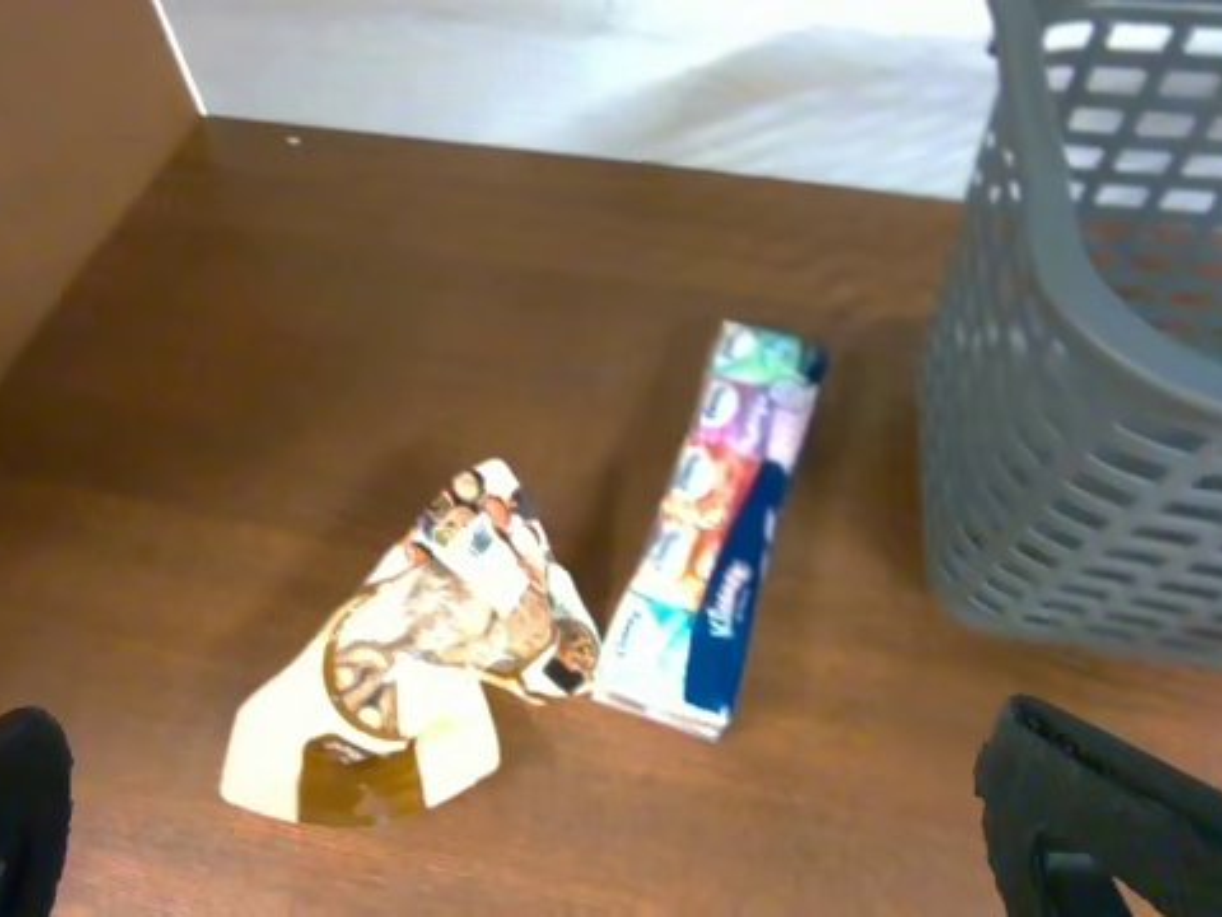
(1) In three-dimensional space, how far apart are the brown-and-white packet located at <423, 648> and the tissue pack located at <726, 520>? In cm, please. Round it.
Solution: around 18 centimetres
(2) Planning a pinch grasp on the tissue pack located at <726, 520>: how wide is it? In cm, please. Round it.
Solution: around 7 centimetres
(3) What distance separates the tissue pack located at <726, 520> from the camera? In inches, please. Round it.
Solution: around 19 inches
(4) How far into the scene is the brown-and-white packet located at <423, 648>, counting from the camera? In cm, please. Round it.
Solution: around 45 centimetres
